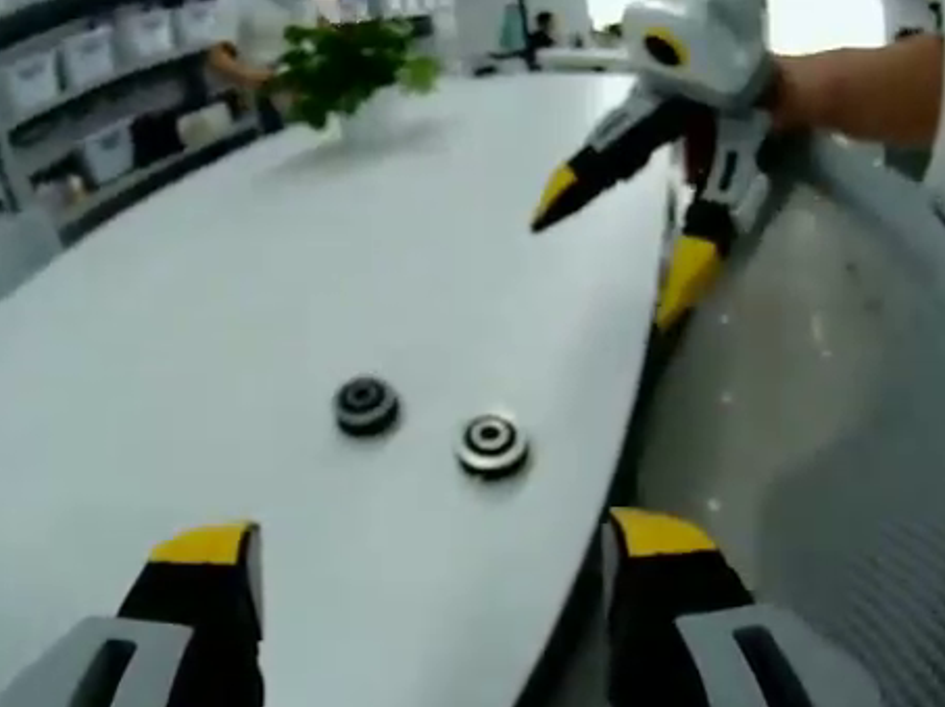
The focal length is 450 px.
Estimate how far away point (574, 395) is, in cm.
27.8
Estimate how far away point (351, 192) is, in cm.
66.7
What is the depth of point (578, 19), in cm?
386.0
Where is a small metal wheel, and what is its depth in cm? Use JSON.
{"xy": [493, 447], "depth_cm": 23.9}
